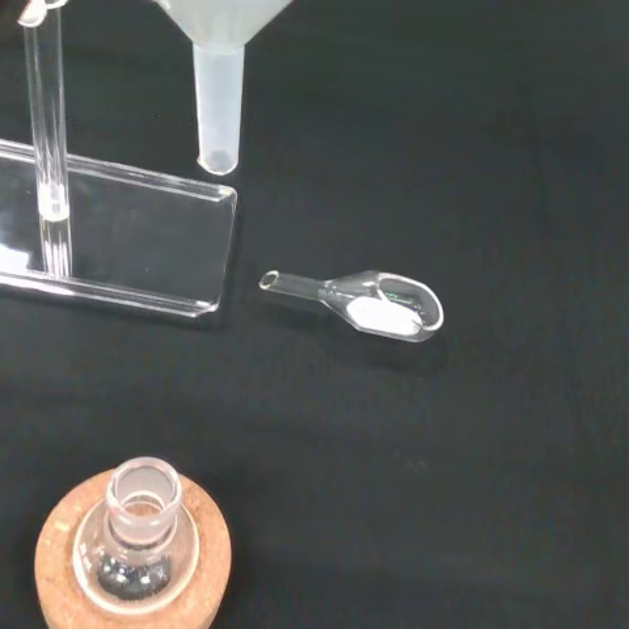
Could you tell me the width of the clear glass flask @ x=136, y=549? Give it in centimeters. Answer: 4.8 centimeters.
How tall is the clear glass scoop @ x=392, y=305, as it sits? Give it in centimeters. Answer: 1.9 centimeters.
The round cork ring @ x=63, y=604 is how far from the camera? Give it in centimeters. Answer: 31.2 centimeters.
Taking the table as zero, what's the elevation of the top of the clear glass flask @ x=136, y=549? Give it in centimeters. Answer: 8.6 centimeters.
